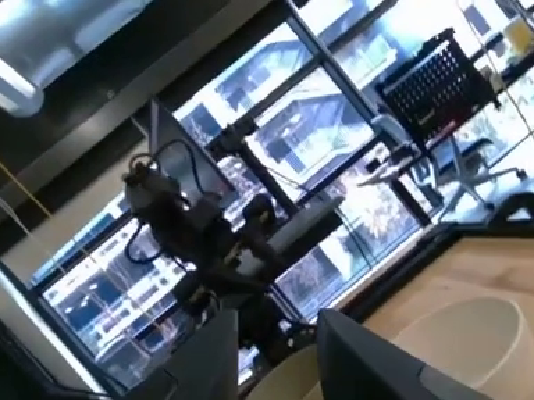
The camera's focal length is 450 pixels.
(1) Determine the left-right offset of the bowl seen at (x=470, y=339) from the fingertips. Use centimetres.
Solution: right 21.2
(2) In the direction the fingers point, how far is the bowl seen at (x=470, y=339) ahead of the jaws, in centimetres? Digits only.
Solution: 28.0
